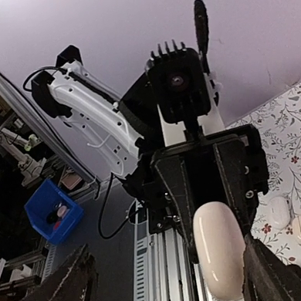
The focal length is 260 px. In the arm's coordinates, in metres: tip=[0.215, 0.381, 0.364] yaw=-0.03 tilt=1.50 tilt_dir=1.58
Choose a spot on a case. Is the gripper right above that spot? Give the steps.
Case: pixel (218, 249)
Spot straight below the gripper: (203, 280)
Error right in the image ~ 0.013 m
Error up in the image ~ 0.009 m
Image right, in the arm's axes = (cos(yaw), sin(yaw)) = (cos(-0.03), sin(-0.03)) = (1.000, -0.030)
Image up, in the arm's axes = (-sin(yaw), cos(yaw)) = (0.030, 1.000)
Move = error right * image right + error up * image up = 0.013 * (1.000, -0.030) + 0.009 * (0.030, 1.000) = (0.013, 0.009) m
New position = tip + move = (0.215, 0.381) + (0.013, 0.009) = (0.228, 0.390) m
Distance to move = sqrt(0.013**2 + 0.009**2) = 0.016 m
Lined up (within 0.02 m)? 0.016 < 0.02, so yes
